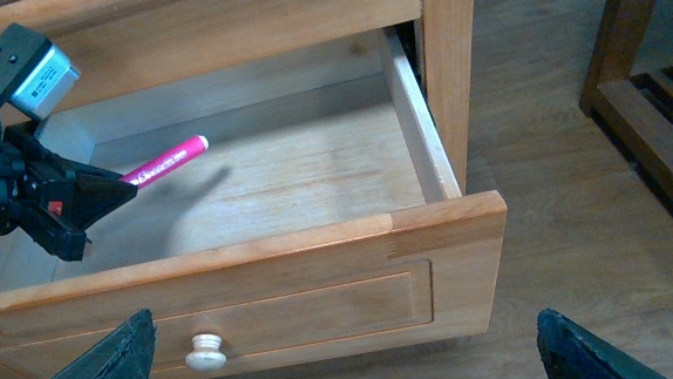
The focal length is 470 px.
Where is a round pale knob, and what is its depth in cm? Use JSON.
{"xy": [205, 350], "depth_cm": 28.8}
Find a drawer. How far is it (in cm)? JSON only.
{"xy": [310, 283], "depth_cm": 25.6}
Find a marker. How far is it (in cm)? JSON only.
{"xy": [171, 158], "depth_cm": 40.9}
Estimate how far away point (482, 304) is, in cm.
28.9
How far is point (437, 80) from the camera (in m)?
0.389
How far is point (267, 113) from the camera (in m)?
0.482
